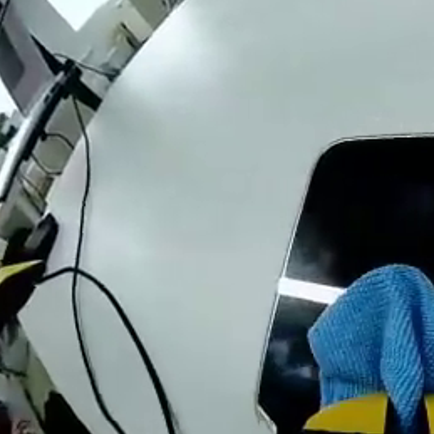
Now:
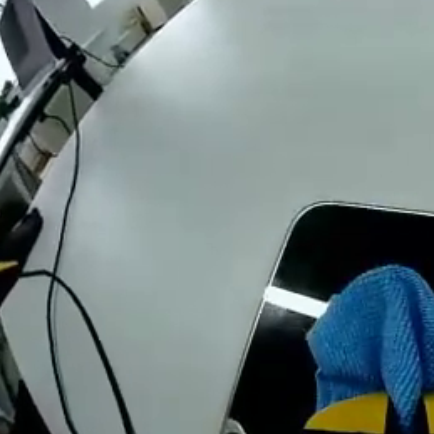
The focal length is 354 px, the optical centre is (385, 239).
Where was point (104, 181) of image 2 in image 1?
[116, 179]
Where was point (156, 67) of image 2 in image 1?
[152, 69]
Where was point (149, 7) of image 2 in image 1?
[133, 22]
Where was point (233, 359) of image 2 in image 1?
[263, 311]
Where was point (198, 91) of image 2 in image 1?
[199, 81]
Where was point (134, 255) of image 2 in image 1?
[155, 237]
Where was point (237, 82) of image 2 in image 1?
[237, 67]
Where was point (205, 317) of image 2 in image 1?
[231, 278]
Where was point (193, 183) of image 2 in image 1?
[207, 161]
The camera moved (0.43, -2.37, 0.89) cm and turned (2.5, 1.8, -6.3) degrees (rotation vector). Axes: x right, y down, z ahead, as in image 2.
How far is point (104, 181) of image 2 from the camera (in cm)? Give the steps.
In image 1: (116, 179)
Lens distortion: too large to triangulate
Depth by eye ≈ 28.3 cm
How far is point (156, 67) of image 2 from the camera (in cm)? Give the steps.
In image 1: (152, 69)
Lens distortion: too large to triangulate
Depth by eye ≈ 40.1 cm
